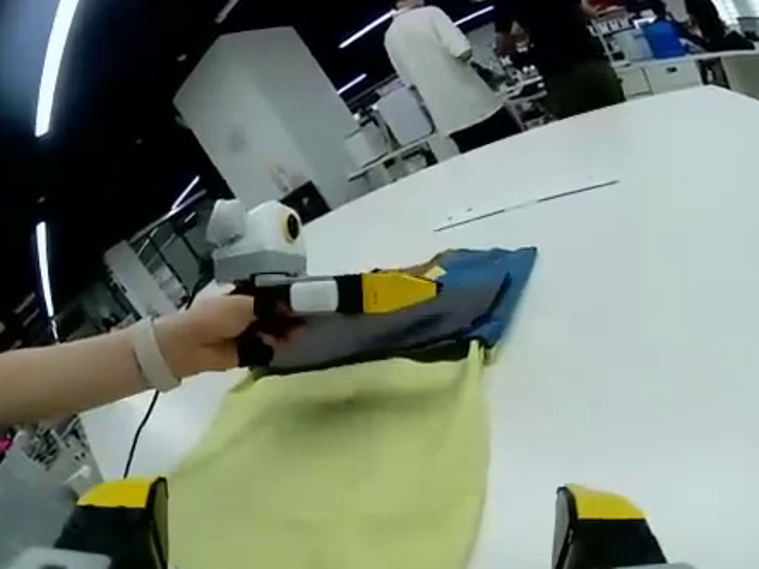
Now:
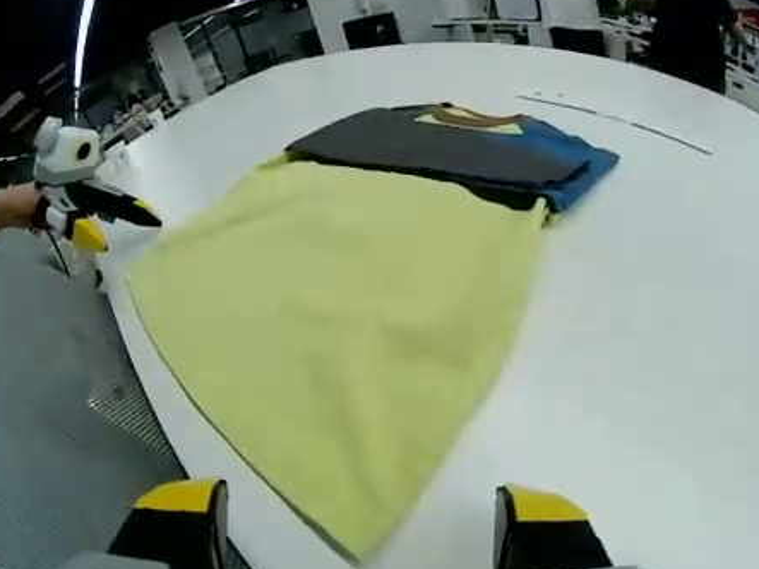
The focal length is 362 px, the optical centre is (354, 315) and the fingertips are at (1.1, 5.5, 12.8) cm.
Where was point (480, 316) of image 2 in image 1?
[447, 480]
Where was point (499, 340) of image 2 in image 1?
[471, 492]
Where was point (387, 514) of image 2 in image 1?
out of view
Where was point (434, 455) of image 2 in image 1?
out of view
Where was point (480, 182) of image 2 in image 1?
[418, 348]
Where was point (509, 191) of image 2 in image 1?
[445, 346]
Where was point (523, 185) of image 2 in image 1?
[455, 336]
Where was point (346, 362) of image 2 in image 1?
[345, 558]
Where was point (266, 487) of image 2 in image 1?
out of view
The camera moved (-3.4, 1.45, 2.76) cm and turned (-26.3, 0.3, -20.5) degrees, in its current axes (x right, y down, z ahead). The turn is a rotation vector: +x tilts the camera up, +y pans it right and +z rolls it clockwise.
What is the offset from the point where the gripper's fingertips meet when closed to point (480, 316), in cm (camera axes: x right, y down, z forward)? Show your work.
Match in image 1: (447, 480)
Lens distortion: noticeable, but triangulation still works here
Corrected for the turn = (447, 480) rotated by (26.3, -0.3, 20.5) degrees = (406, 326)
Disparity in x = 406 - 480 = -74 px
Pixels from centre = 406 - 354 = 52 px
Depth = (focal length × move right - pixels from centre × move ahead) / disparity = (362 × (-3.4) - 52 × 2.76) / (-74) = (-1230.8 - 143.52) / (-74) = -1374.32 / (-74) = 18.6 cm
Right of the camera ≈ 6.7 cm
Down from the camera ≈ 0.0 cm
From the fingertips = (right, down, depth) - fingertips = (6.7, 0.0, 18.6) - (1.1, 5.5, 12.8) = (5.6, -5.5, 5.8) cm
Would the fingertips close on that exact spot? no
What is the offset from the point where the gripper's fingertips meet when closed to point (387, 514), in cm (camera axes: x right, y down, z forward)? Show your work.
Match in image 1: out of view, so can't triangulate
Depth ≈ 12.8 cm
Right of the camera ≈ 1.3 cm
Down from the camera ≈ 7.9 cm
From the fingertips = (right, down, depth) - fingertips = (1.3, 7.9, 12.8) - (1.1, 5.5, 12.8) = (0.2, 2.4, 0.0) cm
Would the fingertips close on that exact spot? no
